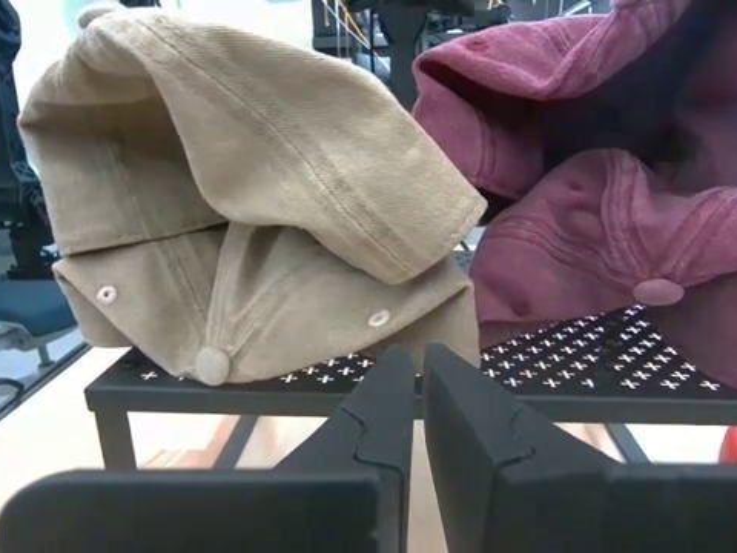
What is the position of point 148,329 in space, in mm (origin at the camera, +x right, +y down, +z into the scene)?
(-102, 25, 231)

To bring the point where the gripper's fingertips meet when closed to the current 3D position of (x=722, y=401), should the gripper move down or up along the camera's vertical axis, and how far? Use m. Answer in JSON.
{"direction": "down", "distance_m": 0.036}

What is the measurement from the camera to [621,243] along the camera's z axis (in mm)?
227

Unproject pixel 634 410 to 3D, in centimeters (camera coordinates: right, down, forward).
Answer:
(11.8, 6.0, 21.7)

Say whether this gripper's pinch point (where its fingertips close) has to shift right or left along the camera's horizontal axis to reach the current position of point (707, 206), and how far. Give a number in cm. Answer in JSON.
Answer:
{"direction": "right", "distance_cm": 12.6}

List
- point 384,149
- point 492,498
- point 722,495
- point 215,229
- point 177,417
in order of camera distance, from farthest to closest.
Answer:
point 177,417 > point 215,229 > point 384,149 > point 492,498 > point 722,495

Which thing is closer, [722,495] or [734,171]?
[722,495]

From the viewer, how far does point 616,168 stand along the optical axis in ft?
0.759

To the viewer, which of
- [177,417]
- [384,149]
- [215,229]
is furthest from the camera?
[177,417]

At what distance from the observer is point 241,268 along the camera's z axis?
22.4cm

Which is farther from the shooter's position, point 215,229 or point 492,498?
point 215,229

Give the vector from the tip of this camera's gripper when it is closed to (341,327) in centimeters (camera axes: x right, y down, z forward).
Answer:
(-2.3, 0.3, 10.2)

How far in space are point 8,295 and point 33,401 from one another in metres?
1.137

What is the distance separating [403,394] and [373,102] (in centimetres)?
12.7

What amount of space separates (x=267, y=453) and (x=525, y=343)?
0.223 m

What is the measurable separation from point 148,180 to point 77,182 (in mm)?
30

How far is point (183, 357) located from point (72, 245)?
0.070 meters

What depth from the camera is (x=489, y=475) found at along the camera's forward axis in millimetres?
65

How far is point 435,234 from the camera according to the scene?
182 mm

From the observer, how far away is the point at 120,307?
227 millimetres

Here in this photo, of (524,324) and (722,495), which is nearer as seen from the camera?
(722,495)

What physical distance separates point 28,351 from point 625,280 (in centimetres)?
152.1

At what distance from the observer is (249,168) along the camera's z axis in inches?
7.32

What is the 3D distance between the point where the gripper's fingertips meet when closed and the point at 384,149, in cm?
9.5

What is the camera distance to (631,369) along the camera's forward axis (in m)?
0.240

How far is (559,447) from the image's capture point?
0.207ft

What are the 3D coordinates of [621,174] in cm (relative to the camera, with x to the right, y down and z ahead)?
(11.6, -4.7, 22.7)
